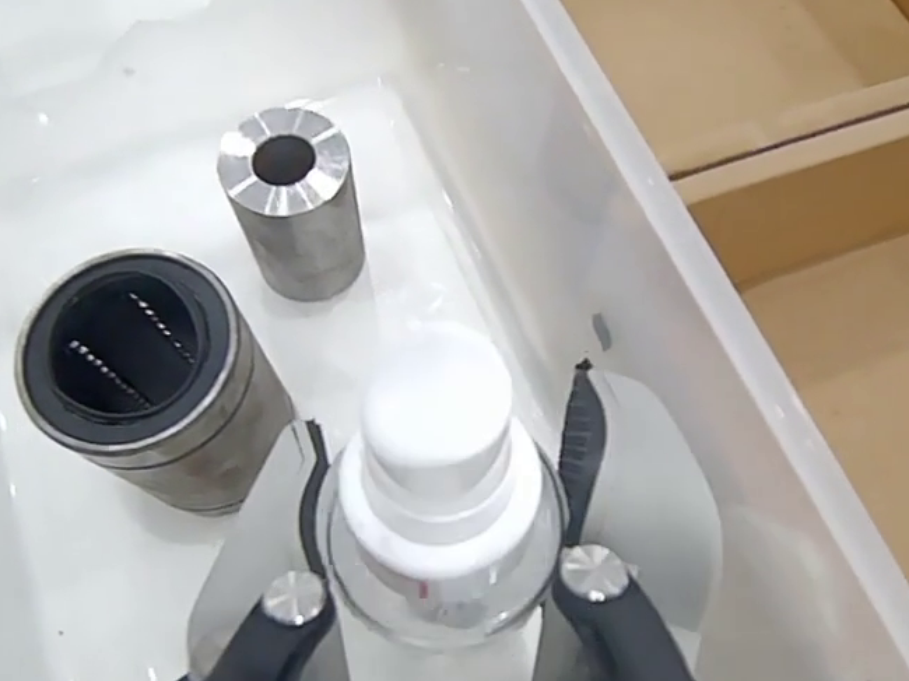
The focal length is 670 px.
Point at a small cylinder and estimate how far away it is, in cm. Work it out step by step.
Position in the image: (281, 162)
Opposite edges: (262, 113), (339, 291)
Apparent size = sqrt((339 - 262)^2 + (291 - 113)^2) = 194 px
True size: about 5.8 cm
Depth = focal length * true size / apparent size = 670 * 5.8 / 194 = 20.0 cm
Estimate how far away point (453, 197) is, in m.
0.244
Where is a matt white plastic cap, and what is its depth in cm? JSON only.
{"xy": [424, 445], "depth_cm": 8.0}
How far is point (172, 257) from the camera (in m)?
0.154
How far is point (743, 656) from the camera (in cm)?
15.7
